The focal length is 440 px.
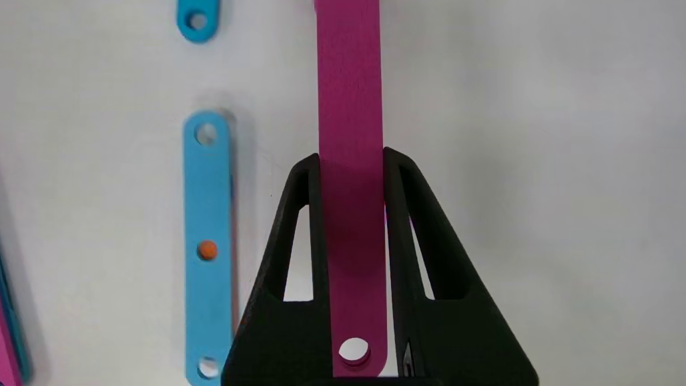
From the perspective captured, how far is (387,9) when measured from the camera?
0.195 metres

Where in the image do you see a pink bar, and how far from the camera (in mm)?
[350,73], 135 mm

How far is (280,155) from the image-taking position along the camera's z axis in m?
0.195

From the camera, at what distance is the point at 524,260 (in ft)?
0.641

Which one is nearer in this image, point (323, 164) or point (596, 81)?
point (323, 164)

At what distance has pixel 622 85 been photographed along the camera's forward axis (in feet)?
0.644

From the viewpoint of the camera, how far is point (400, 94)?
0.195m

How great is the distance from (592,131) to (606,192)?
0.090ft

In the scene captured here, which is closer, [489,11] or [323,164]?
[323,164]

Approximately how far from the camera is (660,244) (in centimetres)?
19.6

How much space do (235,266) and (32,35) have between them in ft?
0.478

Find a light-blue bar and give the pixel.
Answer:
(207, 250)

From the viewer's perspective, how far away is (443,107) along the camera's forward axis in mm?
196

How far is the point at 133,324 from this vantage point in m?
0.194

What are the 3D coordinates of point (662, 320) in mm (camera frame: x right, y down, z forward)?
(137, 55, 195)

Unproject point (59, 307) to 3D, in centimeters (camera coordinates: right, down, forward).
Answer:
(-13.2, 5.3, 19.4)

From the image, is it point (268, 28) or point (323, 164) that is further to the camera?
point (268, 28)

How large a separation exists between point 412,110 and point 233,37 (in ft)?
0.288

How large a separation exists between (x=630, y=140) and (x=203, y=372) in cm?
21.1
